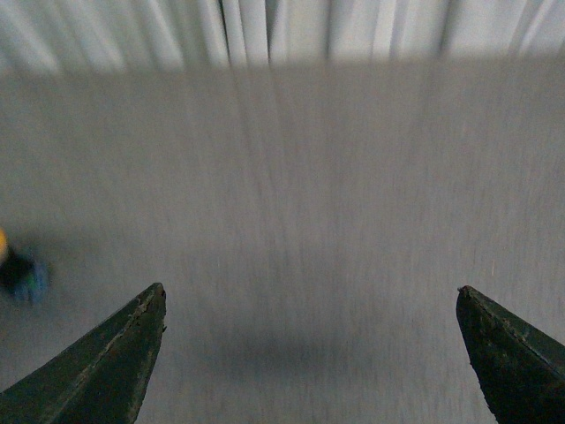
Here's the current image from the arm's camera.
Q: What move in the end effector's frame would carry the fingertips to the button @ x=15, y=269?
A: Move the gripper 26.9cm to the left, 14.5cm down and 19.1cm forward.
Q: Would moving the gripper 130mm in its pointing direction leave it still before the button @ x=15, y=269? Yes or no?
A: yes
